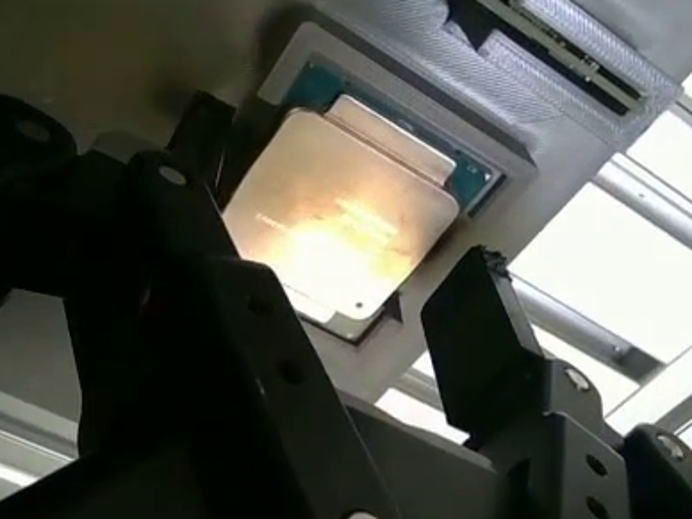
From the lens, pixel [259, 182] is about 5.5in away.
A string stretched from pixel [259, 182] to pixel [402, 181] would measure 1.1in.
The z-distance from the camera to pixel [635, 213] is 6.9in.
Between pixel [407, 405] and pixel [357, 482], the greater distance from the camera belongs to pixel [407, 405].
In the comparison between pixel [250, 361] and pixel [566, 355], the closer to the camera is pixel [250, 361].
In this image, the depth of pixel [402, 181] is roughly 5.6in.
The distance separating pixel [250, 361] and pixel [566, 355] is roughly 5.6in.
